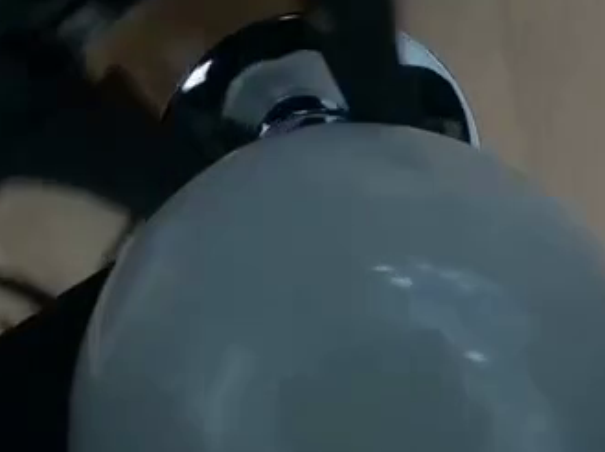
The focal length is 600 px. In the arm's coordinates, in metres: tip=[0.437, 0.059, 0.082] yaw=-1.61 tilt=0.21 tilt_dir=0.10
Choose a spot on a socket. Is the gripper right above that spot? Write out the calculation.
Socket: pixel (309, 90)
Going straight down, the gripper lands at: (328, 250)
Gap right in the picture ≈ -0.002 m
Gap up in the picture ≈ 0.026 m
Picture right, in the arm's axes = (cos(yaw), sin(yaw)) = (cos(-1.61), sin(-1.61)) = (-0.039, -0.999)
Picture up, in the arm's axes = (-sin(yaw), cos(yaw)) = (0.999, -0.039)
Move = gap right * picture right + gap up * picture up = -0.002 * (-0.039, -0.999) + 0.026 * (0.999, -0.039) = (0.026, 0.001) m
New position = tip + move = (0.437, 0.059) + (0.026, 0.001) = (0.463, 0.060) m
Length of the move = sqrt(0.026^2 + 0.001^2) = 0.026 m
Lined up (within 0.02 m)? 0.026 >= 0.02, so no
